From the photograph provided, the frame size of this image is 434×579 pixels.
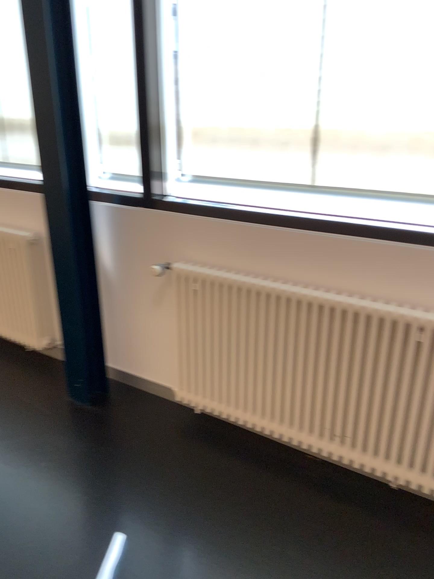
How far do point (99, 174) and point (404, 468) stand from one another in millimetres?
1933

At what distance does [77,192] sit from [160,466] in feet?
4.53

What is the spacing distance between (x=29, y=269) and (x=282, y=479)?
1804mm

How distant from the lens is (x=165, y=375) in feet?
7.99

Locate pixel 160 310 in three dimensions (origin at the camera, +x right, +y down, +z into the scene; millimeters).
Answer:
(-269, 129, 2320)

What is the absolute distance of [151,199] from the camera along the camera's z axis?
7.58ft

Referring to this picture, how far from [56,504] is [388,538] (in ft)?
4.32

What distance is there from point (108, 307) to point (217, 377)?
78 cm

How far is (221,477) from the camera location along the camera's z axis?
2.11 m

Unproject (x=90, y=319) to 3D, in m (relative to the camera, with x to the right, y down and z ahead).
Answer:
(-0.71, 0.20, 2.70)

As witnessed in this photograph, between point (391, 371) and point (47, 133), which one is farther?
point (47, 133)

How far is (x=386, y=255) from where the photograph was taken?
5.93ft

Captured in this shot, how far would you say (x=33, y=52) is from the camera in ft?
6.81

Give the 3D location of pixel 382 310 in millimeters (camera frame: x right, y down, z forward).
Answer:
(613, 99, 1771)

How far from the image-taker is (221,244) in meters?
2.14

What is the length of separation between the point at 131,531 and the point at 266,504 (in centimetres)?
55

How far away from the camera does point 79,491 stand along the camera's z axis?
6.66 ft

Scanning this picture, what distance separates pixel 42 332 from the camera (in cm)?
282

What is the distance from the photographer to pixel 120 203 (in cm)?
238

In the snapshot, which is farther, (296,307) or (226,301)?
(226,301)

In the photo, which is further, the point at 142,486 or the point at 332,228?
the point at 142,486

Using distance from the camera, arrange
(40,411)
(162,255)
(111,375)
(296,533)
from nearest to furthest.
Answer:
(296,533)
(162,255)
(40,411)
(111,375)

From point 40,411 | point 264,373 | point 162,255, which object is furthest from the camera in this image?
point 40,411
